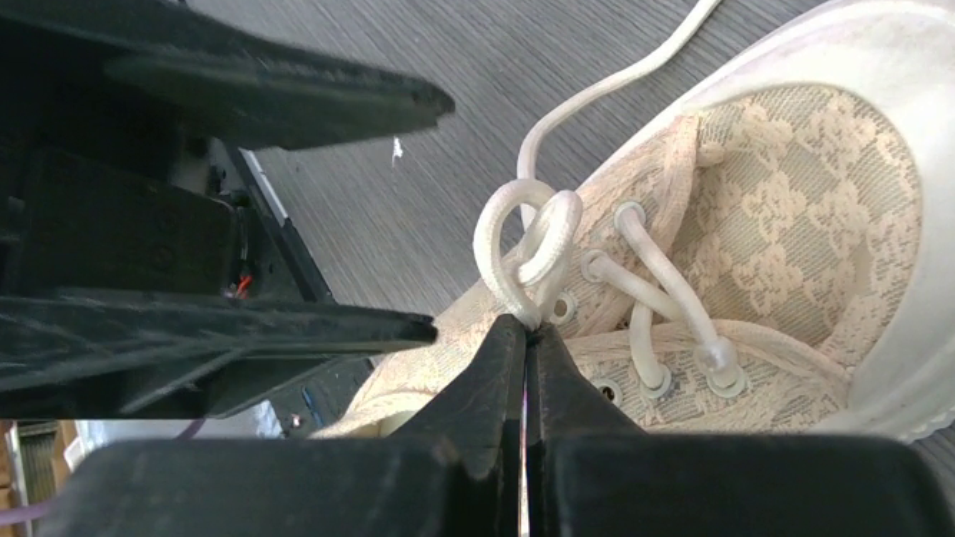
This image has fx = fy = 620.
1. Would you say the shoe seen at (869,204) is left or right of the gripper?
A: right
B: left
A
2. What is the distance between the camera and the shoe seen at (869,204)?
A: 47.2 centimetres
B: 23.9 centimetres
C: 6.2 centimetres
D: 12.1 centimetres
D
